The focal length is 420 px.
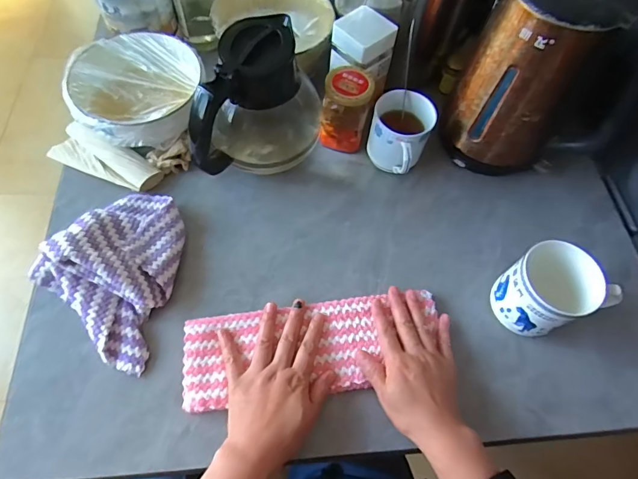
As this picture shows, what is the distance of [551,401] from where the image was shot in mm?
471

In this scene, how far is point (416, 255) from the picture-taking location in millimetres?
556

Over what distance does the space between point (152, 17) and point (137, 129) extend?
21.0 cm

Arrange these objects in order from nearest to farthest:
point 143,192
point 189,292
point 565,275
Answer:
point 565,275
point 189,292
point 143,192

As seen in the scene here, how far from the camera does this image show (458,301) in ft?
1.749

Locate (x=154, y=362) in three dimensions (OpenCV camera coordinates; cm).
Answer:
(-18.4, 13.8, 47.1)

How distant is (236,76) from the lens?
46.2 cm

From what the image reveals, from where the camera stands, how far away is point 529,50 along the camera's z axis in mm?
451

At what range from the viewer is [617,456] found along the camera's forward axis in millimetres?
944

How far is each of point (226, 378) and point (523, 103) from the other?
478 millimetres

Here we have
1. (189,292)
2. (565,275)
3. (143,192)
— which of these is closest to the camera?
(565,275)

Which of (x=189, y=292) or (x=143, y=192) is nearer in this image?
(x=189, y=292)

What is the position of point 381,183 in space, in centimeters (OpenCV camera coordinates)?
(8.9, -7.9, 59.7)

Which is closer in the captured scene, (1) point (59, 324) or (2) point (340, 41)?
(1) point (59, 324)

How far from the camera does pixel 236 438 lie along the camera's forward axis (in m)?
0.400

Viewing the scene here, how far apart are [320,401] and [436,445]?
4.74 inches

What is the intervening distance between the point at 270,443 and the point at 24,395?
10.87 inches

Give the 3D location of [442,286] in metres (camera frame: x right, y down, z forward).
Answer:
(0.159, 0.061, 0.540)

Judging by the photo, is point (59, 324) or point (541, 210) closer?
point (59, 324)

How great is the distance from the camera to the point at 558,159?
60.1 cm

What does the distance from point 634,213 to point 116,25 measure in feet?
2.572

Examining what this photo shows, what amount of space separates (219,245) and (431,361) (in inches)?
11.49

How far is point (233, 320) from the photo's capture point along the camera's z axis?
486mm
